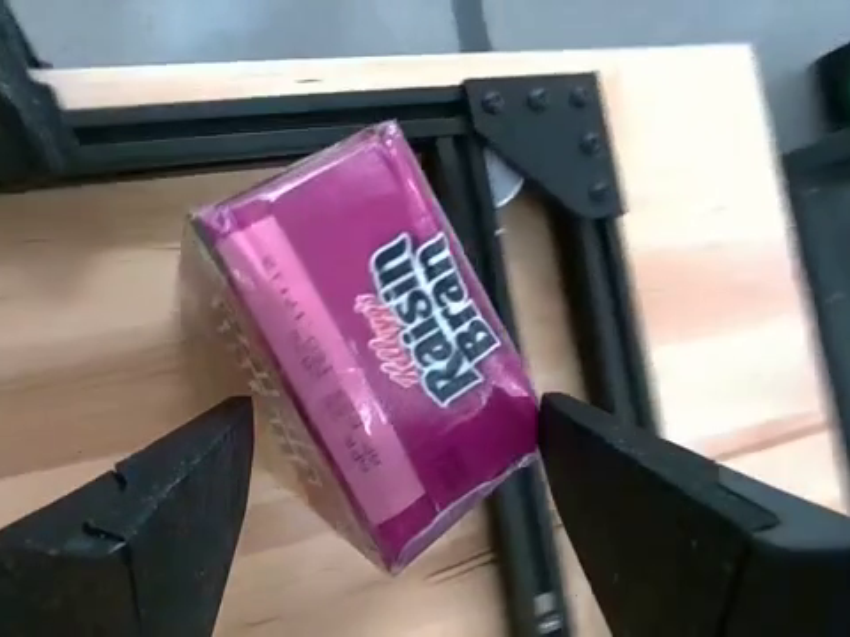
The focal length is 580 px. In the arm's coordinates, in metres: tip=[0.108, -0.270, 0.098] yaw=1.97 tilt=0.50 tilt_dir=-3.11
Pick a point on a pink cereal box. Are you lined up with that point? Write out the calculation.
Pink cereal box: pixel (372, 337)
Where the gripper would land: (403, 418)
Gap right in the image ≈ -0.008 m
Gap up in the image ≈ 0.014 m
Image right, in the arm's axes = (cos(yaw), sin(yaw)) = (cos(1.97), sin(1.97)) = (-0.389, 0.921)
Image up, in the arm's axes = (-sin(yaw), cos(yaw)) = (-0.921, -0.389)
Move = gap right × image right + gap up × image up = -0.008 × (-0.389, 0.921) + 0.014 × (-0.921, -0.389) = (-0.010, -0.013) m
Goal = tip + move = (0.108, -0.270) + (-0.010, -0.013) = (0.098, -0.283) m
Distance to move = √((-0.010)² + (-0.013)²) = 0.016 m
Lined up (within 0.02 m)? 0.016 < 0.02, so yes
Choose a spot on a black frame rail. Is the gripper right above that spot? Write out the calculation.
Black frame rail: pixel (599, 305)
Where the gripper would land: (403, 418)
Gap right in the image ≈ 0.115 m
Gap up in the image ≈ 0.038 m
Image right, in the arm's axes = (cos(yaw), sin(yaw)) = (cos(1.97), sin(1.97)) = (-0.389, 0.921)
Image up, in the arm's axes = (-sin(yaw), cos(yaw)) = (-0.921, -0.389)
Move = gap right × image right + gap up × image up = 0.115 × (-0.389, 0.921) + 0.038 × (-0.921, -0.389) = (-0.080, 0.091) m
Goal = tip + move = (0.108, -0.270) + (-0.080, 0.091) = (0.028, -0.179) m
Distance to move = √((-0.080)² + 0.091²) = 0.121 m
Lined up (within 0.02 m)? 0.121 ≥ 0.02, so no
